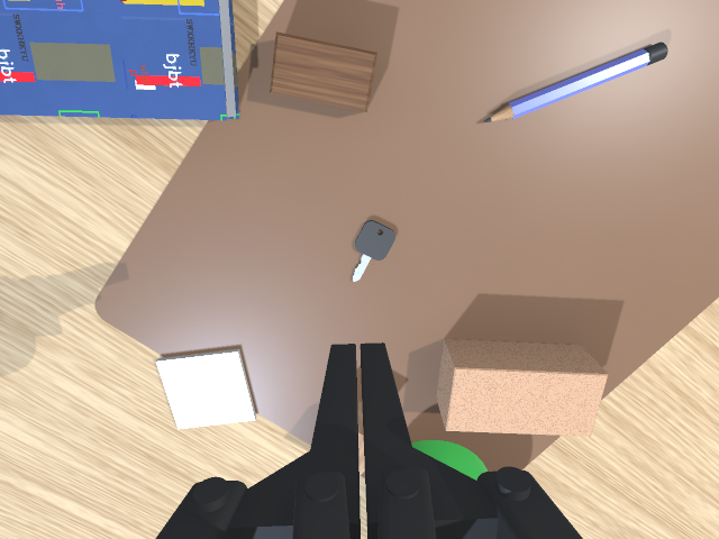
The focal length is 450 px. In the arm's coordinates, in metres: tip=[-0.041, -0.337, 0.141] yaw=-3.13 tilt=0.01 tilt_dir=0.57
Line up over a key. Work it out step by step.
Key: pixel (372, 245)
Spot straight below the gripper: (356, 201)
Gap right in the image ≈ 0.010 m
Gap up in the image ≈ -0.028 m
Image right, in the arm's axes = (cos(yaw), sin(yaw)) = (cos(-3.13), sin(-3.13)) = (-1.000, -0.012)
Image up, in the arm's axes = (-sin(yaw), cos(yaw)) = (0.012, -1.000)
Move = gap right * image right + gap up * image up = 0.010 * (-1.000, -0.012) + (-0.028) * (0.012, -1.000) = (-0.010, 0.028) m
New position = tip + move = (-0.041, -0.337) + (-0.010, 0.028) = (-0.051, -0.309) m
Length of the move = sqrt((-0.010)^2 + 0.028^2) = 0.030 m
Already lined up (within 0.02 m)? 0.030 >= 0.02, so no
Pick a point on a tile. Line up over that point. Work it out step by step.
Tile: pixel (207, 389)
Spot straight below the gripper: (356, 201)
Gap right in the image ≈ -0.115 m
Gap up in the image ≈ -0.135 m
Image right, in the arm's axes = (cos(yaw), sin(yaw)) = (cos(-3.13), sin(-3.13)) = (-1.000, -0.012)
Image up, in the arm's axes = (-sin(yaw), cos(yaw)) = (0.012, -1.000)
Move = gap right * image right + gap up * image up = -0.115 * (-1.000, -0.012) + (-0.135) * (0.012, -1.000) = (0.113, 0.136) m
New position = tip + move = (-0.041, -0.337) + (0.113, 0.136) = (0.072, -0.201) m
Length of the move = sqrt(0.113^2 + 0.136^2) = 0.177 m
Already lined up (within 0.02 m)? 0.177 >= 0.02, so no
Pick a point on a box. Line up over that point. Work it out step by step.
Box: pixel (519, 387)
Spot straight below the gripper: (356, 201)
Gap right in the image ≈ 0.102 m
Gap up in the image ≈ -0.117 m
Image right, in the arm's axes = (cos(yaw), sin(yaw)) = (cos(-3.13), sin(-3.13)) = (-1.000, -0.012)
Image up, in the arm's axes = (-sin(yaw), cos(yaw)) = (0.012, -1.000)
Move = gap right * image right + gap up * image up = 0.102 * (-1.000, -0.012) + (-0.117) * (0.012, -1.000) = (-0.103, 0.116) m
New position = tip + move = (-0.041, -0.337) + (-0.103, 0.116) = (-0.144, -0.221) m
Length of the move = sqrt((-0.103)^2 + 0.116^2) = 0.155 m
Already lined up (within 0.02 m)? 0.155 >= 0.02, so no
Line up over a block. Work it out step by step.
Block: pixel (322, 72)
Spot straight below the gripper: (356, 201)
Gap right in the image ≈ -0.016 m
Gap up in the image ≈ 0.075 m
Image right, in the arm's axes = (cos(yaw), sin(yaw)) = (cos(-3.13), sin(-3.13)) = (-1.000, -0.012)
Image up, in the arm's axes = (-sin(yaw), cos(yaw)) = (0.012, -1.000)
Move = gap right * image right + gap up * image up = -0.016 * (-1.000, -0.012) + 0.075 * (0.012, -1.000) = (0.017, -0.075) m
New position = tip + move = (-0.041, -0.337) + (0.017, -0.075) = (-0.024, -0.412) m
Length of the move = sqrt(0.017^2 + (-0.075)^2) = 0.077 m
Already lined up (within 0.02 m)? 0.077 >= 0.02, so no
